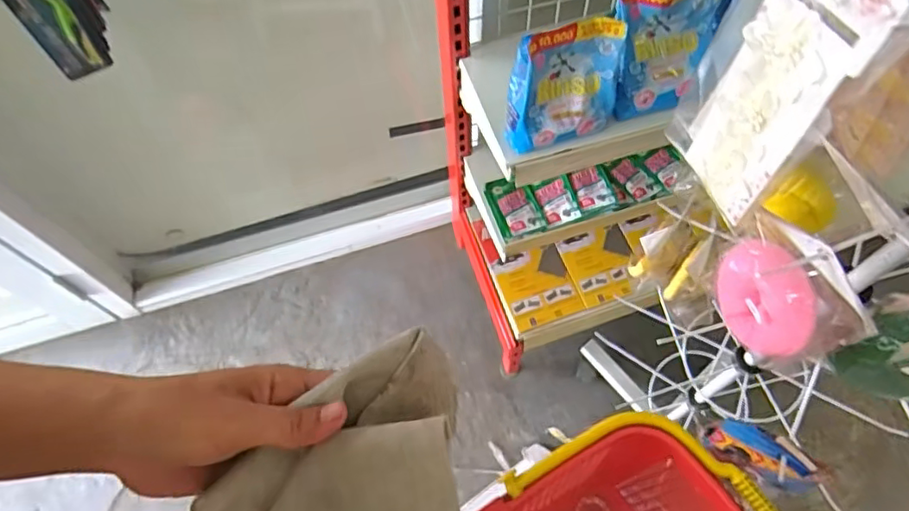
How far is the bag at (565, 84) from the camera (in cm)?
73.8
